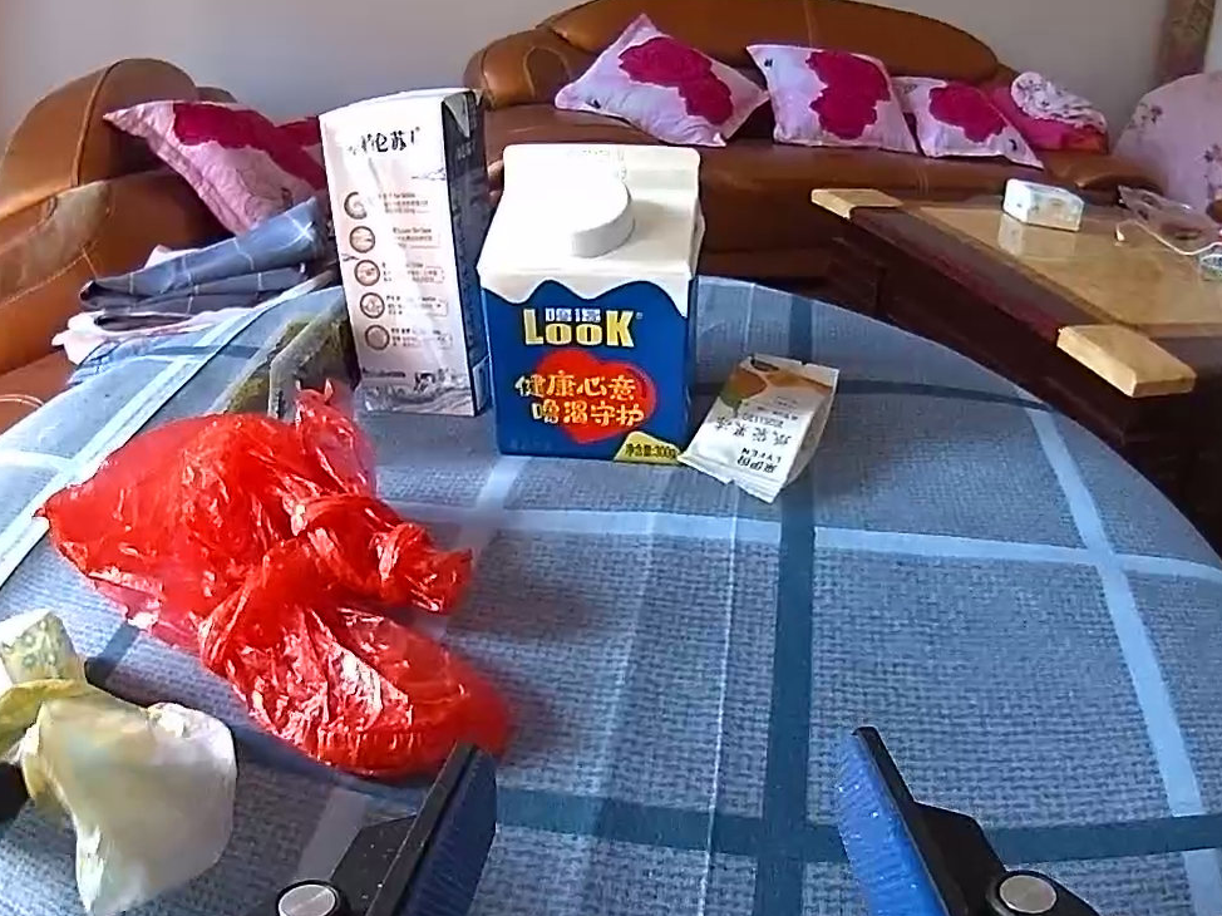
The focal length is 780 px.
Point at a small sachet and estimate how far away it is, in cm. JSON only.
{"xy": [763, 426], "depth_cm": 26.8}
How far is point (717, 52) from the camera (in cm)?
200.1
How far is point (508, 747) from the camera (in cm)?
18.4
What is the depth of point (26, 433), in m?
0.292
